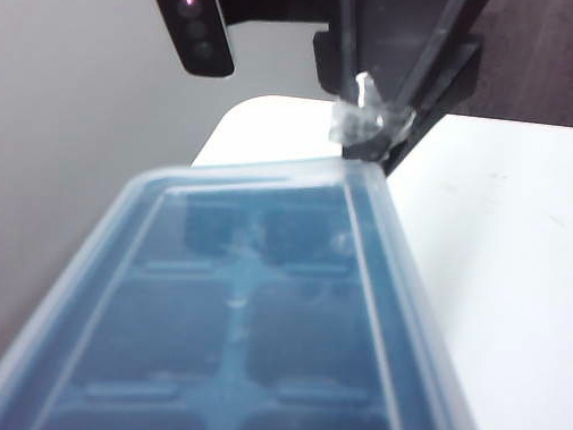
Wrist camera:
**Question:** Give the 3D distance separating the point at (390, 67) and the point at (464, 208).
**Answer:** Estimated: 29.6 cm.

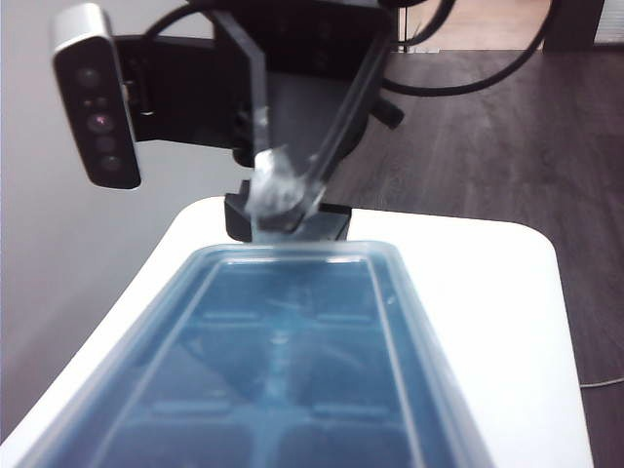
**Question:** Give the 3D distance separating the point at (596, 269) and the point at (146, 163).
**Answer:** Estimated: 138.4 cm.

